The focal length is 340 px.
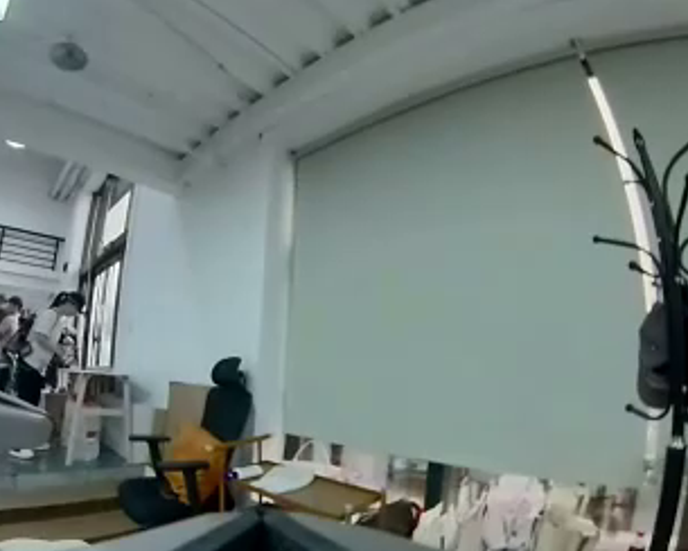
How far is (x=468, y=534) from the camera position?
1.046m

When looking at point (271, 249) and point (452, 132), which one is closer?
point (452, 132)

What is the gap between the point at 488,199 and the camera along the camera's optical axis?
5.203ft

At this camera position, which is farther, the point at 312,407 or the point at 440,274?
the point at 312,407

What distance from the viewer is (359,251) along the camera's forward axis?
1.906 meters

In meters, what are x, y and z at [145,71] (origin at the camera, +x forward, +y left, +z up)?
(1.900, 1.205, 1.399)

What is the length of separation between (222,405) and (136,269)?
86.50 inches

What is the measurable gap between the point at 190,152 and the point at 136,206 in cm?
136.7

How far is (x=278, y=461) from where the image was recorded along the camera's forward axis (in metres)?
1.812

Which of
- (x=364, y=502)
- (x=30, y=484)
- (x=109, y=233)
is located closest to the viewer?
(x=364, y=502)

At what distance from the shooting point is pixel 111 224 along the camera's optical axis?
4989 millimetres

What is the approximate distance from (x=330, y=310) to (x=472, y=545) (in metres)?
1.314

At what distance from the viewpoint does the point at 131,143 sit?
2.485 meters

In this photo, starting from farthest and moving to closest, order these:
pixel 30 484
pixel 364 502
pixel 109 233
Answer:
1. pixel 109 233
2. pixel 30 484
3. pixel 364 502

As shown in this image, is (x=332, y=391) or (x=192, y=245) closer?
(x=332, y=391)

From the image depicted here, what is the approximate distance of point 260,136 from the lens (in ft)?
7.723

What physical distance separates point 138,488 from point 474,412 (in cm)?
172.6

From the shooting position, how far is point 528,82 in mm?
1597

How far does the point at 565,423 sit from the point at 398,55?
1.864 metres

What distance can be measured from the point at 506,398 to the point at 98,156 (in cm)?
308.3

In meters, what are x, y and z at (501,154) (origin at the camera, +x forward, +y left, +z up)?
(1.597, -0.742, 0.572)

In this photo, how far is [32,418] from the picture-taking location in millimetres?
168

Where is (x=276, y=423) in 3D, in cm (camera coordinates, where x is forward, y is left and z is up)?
(184.0, 37.8, -86.0)
